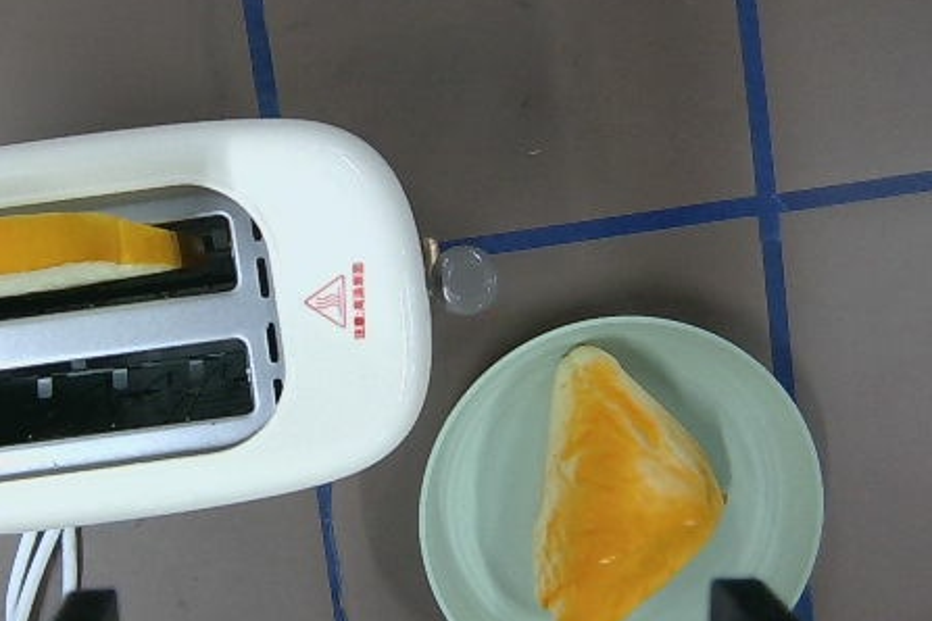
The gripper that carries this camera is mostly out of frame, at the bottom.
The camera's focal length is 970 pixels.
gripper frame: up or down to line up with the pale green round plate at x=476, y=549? down
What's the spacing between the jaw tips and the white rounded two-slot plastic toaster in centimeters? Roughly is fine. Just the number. 16
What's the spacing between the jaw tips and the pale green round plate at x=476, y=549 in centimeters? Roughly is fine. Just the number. 35
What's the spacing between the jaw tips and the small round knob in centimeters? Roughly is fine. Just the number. 19
